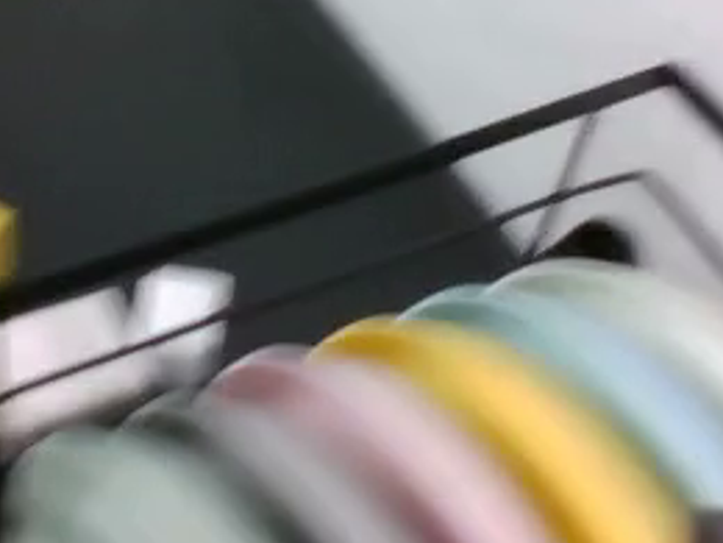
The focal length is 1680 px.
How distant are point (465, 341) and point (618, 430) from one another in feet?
0.151

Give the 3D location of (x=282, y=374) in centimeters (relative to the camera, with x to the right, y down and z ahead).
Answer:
(-2.0, 2.6, 42.5)

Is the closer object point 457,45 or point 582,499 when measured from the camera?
point 582,499

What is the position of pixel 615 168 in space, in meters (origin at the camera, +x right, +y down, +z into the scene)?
(0.098, -0.040, 0.657)

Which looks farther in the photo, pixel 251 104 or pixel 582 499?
pixel 251 104

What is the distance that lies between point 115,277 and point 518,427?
0.227 m

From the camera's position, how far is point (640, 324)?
1.386 ft

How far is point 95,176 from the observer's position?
0.662 meters

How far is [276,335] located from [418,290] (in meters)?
0.058

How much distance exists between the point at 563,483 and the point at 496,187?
31.3cm

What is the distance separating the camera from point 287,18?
0.728m

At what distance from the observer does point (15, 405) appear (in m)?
0.572

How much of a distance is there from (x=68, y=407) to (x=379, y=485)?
0.721ft

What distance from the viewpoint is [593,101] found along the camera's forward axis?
597mm

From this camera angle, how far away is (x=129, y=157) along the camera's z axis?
670mm

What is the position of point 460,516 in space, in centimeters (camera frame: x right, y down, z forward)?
(2.1, 5.2, 36.8)

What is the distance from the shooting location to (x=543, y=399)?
395 millimetres

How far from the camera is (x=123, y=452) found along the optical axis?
434 millimetres

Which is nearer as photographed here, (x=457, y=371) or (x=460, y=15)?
(x=457, y=371)

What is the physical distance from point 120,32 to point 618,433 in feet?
1.262

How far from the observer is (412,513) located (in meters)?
0.374
